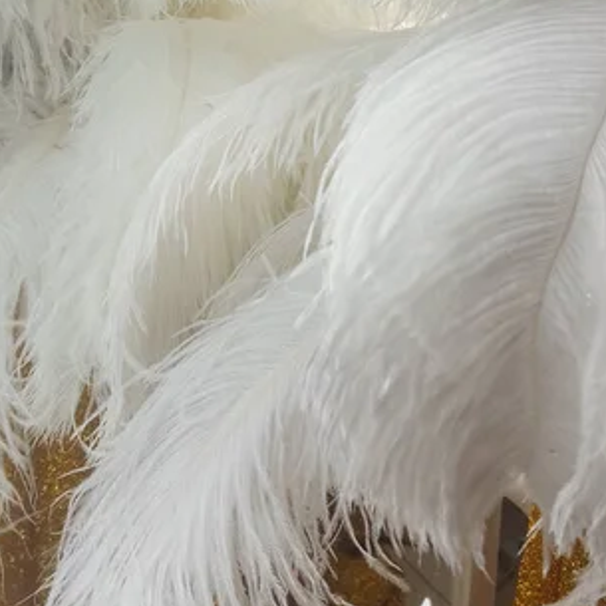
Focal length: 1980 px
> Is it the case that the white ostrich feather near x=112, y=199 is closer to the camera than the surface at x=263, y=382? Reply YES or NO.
NO
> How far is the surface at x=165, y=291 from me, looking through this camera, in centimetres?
120.2 centimetres
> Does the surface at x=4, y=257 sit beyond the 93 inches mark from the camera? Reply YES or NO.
NO
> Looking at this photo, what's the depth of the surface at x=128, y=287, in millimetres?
1192 millimetres
